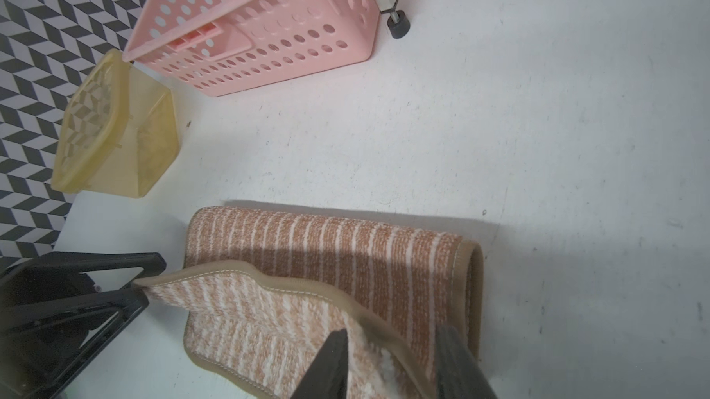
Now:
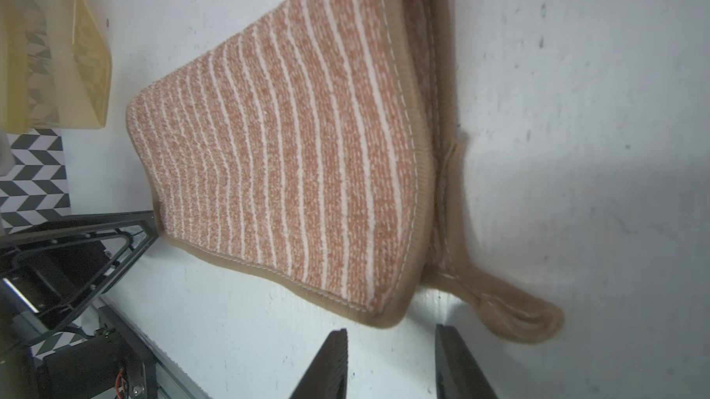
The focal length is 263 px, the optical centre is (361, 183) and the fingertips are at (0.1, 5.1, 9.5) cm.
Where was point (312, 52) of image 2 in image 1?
[384, 270]
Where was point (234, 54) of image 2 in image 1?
[316, 234]
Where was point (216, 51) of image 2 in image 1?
[299, 222]
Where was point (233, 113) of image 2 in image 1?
[297, 269]
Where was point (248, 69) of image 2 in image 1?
[323, 248]
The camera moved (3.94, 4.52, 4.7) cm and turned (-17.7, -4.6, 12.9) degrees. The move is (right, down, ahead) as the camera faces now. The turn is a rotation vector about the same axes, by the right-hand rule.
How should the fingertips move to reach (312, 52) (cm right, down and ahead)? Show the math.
Same point in image 1: (384, 270)
Lens distortion: small, but non-square pixels can throw off triangulation
Depth by eye ≈ 9.9 cm
Right of the camera ≈ -1.8 cm
Down from the camera ≈ -4.6 cm
From the fingertips = (right, down, depth) - fingertips = (-1.8, -4.6, 9.9) - (0.1, 5.1, 9.5) = (-1.9, -9.7, 0.4) cm
Would the fingertips close on that exact spot? no
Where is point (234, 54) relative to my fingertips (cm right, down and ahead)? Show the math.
Same point in image 1: (316, 234)
Lens distortion: small, but non-square pixels can throw off triangulation
Depth by eye ≈ 12.9 cm
Right of the camera ≈ -6.2 cm
Down from the camera ≈ -6.0 cm
From the fingertips = (right, down, depth) - fingertips = (-6.2, -6.0, 12.9) - (0.1, 5.1, 9.5) = (-6.3, -11.1, 3.4) cm
Would the fingertips close on that exact spot? no
